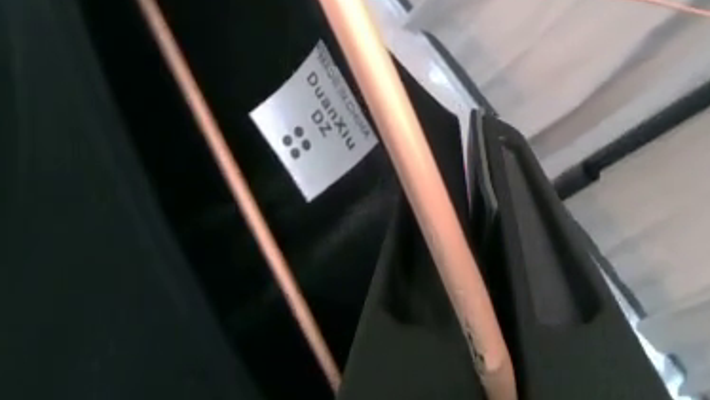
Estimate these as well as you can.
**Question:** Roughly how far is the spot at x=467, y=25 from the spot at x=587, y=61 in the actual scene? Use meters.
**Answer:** 0.35m or so.

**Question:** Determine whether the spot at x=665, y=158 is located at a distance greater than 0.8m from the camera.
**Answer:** yes

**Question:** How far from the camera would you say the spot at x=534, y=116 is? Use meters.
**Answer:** That's 1.53m.

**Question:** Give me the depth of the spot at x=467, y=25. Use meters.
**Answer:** 1.63m from the camera.

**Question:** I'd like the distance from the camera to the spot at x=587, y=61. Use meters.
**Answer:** Estimated at 1.43m.

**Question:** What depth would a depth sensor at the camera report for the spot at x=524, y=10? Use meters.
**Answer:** About 1.50m.

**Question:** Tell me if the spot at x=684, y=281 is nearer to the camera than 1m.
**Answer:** no

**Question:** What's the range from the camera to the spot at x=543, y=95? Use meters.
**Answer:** Its depth is about 1.52m.

